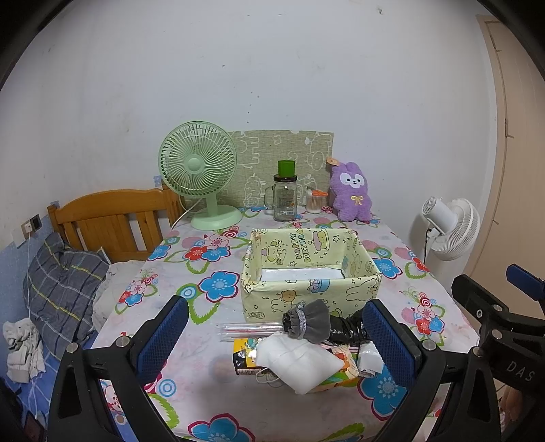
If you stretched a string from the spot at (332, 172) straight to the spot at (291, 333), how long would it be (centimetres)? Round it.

They're about 60 centimetres apart.

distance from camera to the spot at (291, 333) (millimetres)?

The spot at (291, 333) sits about 243 millimetres away.

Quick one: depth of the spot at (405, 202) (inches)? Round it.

I'd estimate 31 inches.

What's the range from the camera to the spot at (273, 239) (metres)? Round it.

About 0.40 metres from the camera.

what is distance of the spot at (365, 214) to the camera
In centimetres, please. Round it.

65 centimetres or so.

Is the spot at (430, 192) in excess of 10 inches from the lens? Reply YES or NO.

YES

